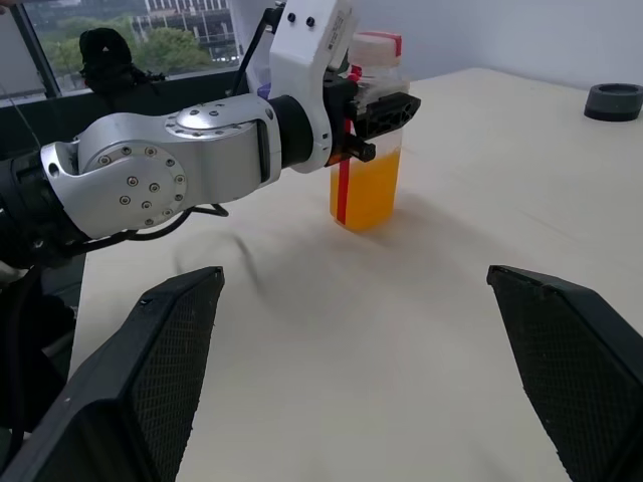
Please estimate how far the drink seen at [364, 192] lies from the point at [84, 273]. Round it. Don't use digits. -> twenty-six centimetres
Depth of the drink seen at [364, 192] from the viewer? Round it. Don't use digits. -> thirty-five centimetres
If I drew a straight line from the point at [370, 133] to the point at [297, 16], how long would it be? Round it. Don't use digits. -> nine centimetres
